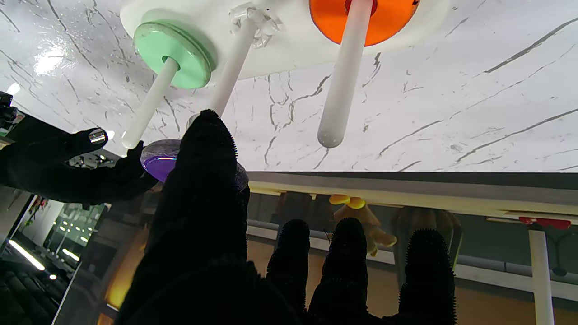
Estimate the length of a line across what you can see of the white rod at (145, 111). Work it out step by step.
Real size ≈ 7.5 cm
Endpoints: (126, 147), (174, 60)
Size in the image = sqrt((174 - 126)^2 + (147 - 60)^2) = 99 px
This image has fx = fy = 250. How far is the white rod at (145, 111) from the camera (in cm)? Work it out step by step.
Distance from the camera = focal length * real size / size in the image = 250 * 7.5 / 99 = 18.9 cm
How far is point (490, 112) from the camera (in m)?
0.213
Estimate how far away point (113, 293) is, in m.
0.958
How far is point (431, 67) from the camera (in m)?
0.188
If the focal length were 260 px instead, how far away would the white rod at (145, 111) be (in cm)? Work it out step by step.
Distance from the camera = focal length * real size / size in the image = 260 * 7.5 / 99 = 19.7 cm
